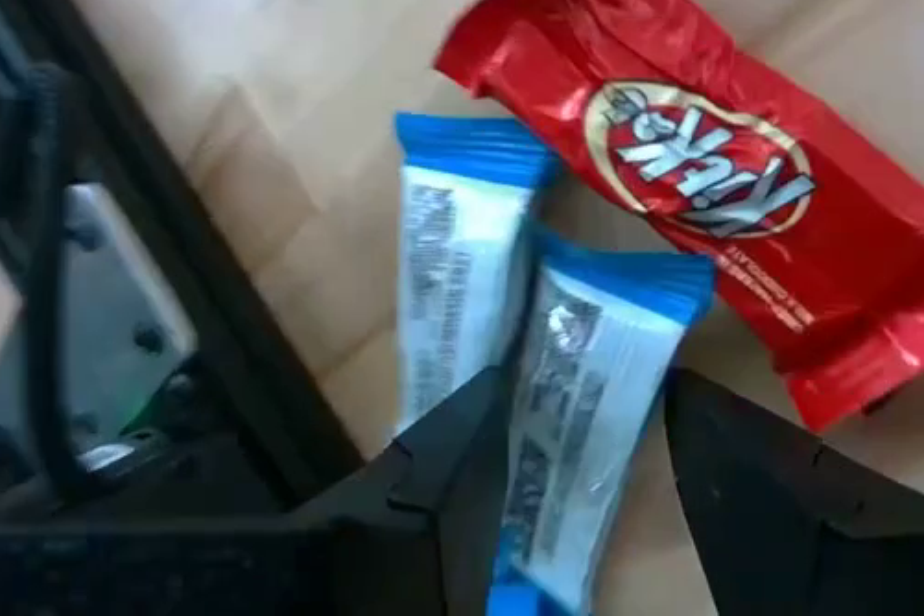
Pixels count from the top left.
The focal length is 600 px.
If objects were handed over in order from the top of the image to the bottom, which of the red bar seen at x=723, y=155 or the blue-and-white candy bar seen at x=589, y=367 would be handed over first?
the red bar
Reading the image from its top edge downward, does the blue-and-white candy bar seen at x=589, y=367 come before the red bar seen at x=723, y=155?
no
